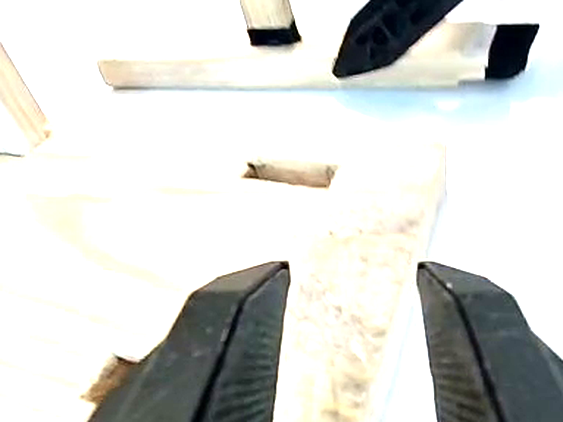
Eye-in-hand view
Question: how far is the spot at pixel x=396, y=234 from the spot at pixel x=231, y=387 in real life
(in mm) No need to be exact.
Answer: 86

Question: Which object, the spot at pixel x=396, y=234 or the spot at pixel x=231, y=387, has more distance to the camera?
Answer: spot at pixel x=396, y=234

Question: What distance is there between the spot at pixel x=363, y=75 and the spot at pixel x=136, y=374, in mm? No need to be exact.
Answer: 202

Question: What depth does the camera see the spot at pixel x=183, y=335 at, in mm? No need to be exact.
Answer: 67

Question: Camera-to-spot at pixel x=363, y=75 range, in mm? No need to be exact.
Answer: 231

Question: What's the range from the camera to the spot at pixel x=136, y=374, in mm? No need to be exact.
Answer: 62

